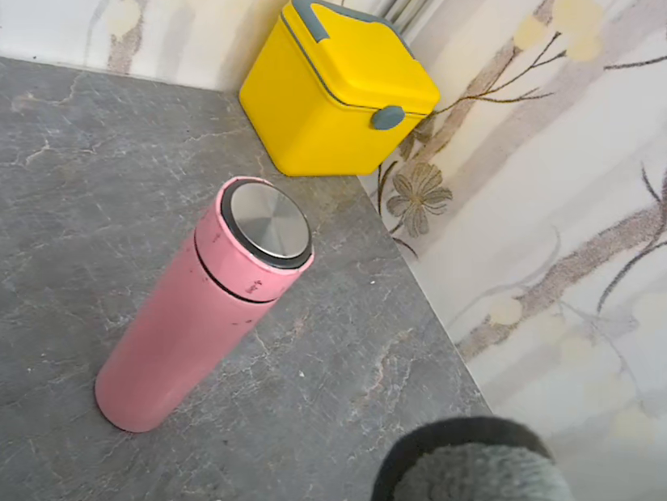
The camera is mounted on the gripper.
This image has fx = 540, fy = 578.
Question: For my lab report, what is the width of the pink bottle at 243,254 (centimeters)? Tell me briefly.
Answer: Roughly 5.9 cm.

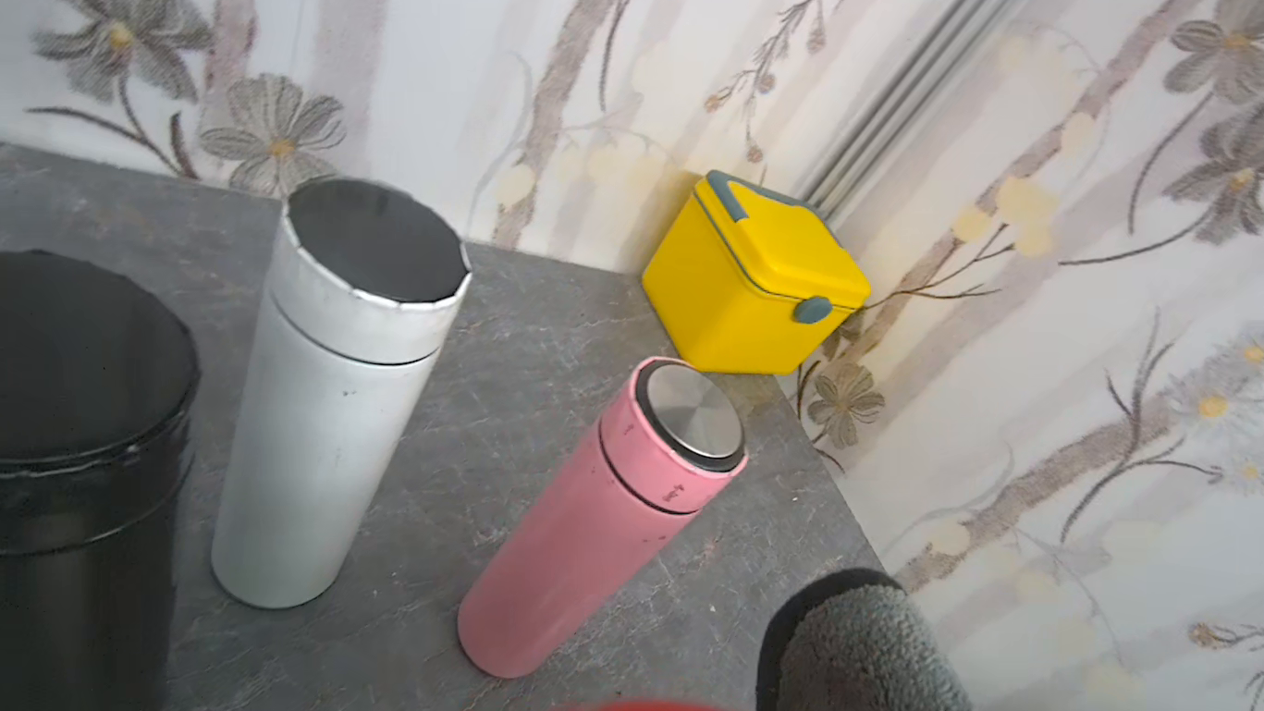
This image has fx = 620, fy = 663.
Question: For my lab report, what is the width of the steel lid at 689,410 (centimeters)? Tell me briefly.
Answer: Roughly 5.5 cm.

